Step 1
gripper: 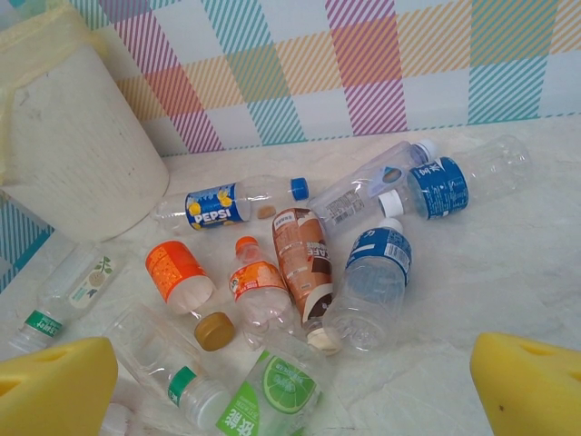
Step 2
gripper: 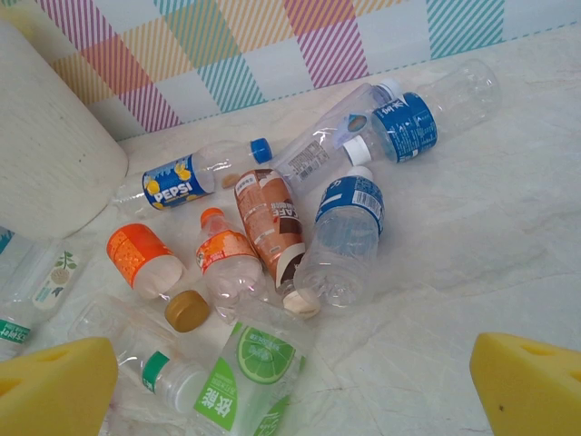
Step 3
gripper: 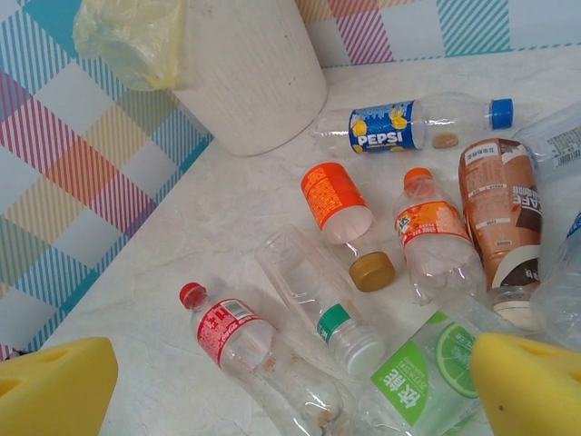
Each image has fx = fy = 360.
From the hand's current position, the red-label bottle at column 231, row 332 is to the left.
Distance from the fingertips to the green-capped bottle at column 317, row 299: twenty-five centimetres.
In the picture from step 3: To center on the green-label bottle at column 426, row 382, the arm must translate right.
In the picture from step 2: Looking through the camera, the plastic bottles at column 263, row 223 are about thirty-five centimetres away.
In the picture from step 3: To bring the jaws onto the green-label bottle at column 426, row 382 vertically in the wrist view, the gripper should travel thirteen centimetres down.
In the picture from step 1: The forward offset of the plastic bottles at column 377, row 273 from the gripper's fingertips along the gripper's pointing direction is twenty centimetres.
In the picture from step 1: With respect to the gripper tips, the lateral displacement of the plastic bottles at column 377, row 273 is eight centimetres right.
